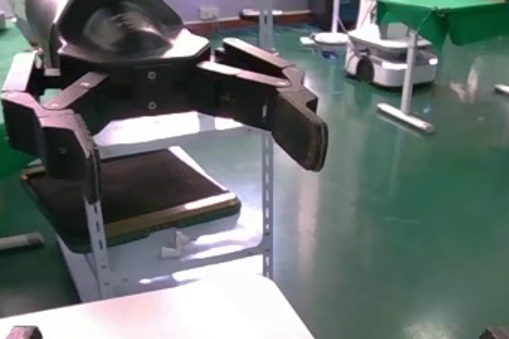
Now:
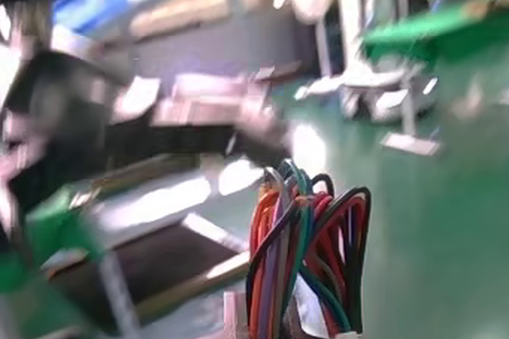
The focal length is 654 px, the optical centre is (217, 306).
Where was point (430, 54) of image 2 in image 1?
[440, 30]
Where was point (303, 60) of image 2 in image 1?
[315, 6]
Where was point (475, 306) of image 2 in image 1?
[431, 286]
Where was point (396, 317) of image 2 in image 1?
[355, 282]
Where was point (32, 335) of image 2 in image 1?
out of view
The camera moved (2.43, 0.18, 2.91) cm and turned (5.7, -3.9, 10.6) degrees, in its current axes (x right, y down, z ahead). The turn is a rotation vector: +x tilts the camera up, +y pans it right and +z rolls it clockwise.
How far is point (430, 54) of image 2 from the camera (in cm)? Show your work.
Same point in image 1: (440, 30)
Lens distortion: small
Corrected for the turn = (440, 30) rotated by (-5.7, 3.9, -10.6) degrees = (432, 59)
Parallax in y = 59 - 54 = 5 px, too small to triangulate
Estimated depth ~ 298.4 cm
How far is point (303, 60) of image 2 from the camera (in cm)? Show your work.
Same point in image 1: (315, 6)
Lens distortion: small
Corrected for the turn = (315, 6) rotated by (-5.7, 3.9, -10.6) degrees = (306, 63)
Parallax in x = 306 - 303 = 3 px, too small to triangulate
Estimated depth ~ 463.5 cm
